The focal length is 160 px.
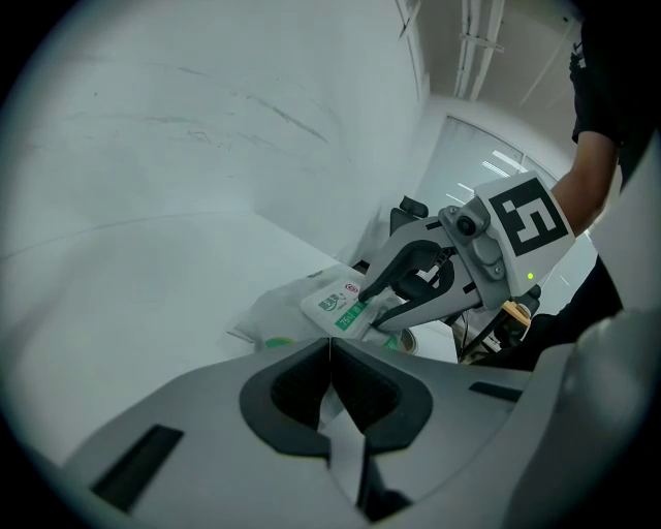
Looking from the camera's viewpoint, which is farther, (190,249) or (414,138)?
(414,138)

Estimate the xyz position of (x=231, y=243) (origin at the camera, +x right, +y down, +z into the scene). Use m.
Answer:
(-0.200, -0.043, 0.278)

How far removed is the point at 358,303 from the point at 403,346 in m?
0.117

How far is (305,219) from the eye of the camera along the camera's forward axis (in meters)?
0.751

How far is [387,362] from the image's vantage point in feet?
0.222

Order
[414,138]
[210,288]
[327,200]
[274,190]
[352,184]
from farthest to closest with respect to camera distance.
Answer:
[414,138] → [352,184] → [327,200] → [274,190] → [210,288]

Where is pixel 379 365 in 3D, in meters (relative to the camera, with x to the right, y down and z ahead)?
(0.023, 0.049, 0.066)

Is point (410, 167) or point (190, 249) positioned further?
point (410, 167)

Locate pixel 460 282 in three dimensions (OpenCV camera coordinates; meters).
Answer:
(0.115, 0.016, 0.117)

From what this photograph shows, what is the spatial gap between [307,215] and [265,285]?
59.3 centimetres

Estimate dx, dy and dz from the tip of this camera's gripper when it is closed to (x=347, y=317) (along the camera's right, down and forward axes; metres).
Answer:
(0.007, -0.002, 0.037)

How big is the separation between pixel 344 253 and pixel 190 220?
1.384 metres

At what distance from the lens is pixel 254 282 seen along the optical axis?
0.715ft

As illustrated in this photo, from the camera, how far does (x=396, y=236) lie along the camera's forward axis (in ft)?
0.506

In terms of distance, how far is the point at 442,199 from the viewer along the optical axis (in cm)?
177.3

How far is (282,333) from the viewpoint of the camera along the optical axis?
0.419ft

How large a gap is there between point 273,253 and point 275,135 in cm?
38.6

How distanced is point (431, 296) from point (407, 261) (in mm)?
43

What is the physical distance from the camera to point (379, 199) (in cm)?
164.0

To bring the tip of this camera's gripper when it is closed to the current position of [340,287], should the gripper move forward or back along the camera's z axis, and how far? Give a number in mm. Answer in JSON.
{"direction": "forward", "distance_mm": 73}

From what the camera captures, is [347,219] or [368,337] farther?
[347,219]

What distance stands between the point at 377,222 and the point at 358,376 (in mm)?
2242

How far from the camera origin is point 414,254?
0.149 meters

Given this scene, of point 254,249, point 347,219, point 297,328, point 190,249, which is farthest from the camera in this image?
point 347,219

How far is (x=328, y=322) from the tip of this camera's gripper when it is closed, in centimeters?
3.1

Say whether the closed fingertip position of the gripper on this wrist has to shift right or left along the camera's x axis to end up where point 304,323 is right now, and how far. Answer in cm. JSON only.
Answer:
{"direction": "left", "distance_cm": 3.2}

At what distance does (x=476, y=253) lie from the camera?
10.6 cm
